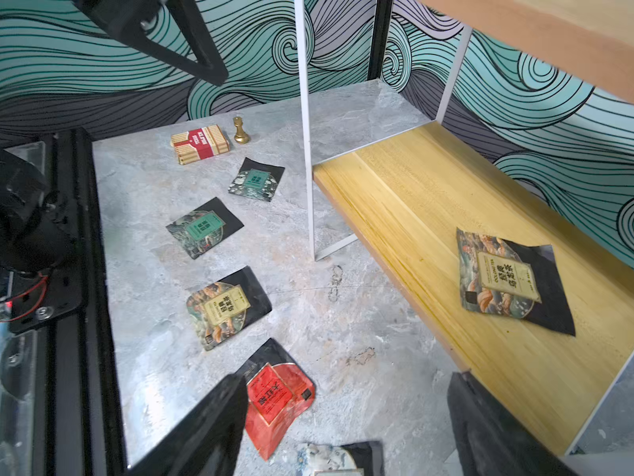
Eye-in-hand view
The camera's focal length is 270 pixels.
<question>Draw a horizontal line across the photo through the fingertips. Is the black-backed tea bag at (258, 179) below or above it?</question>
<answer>Above.</answer>
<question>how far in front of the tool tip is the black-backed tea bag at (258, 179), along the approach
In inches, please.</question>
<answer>16.5 inches.</answer>
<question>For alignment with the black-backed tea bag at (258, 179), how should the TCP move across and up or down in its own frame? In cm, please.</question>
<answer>15.9 centimetres left and 4.6 centimetres down.</answer>
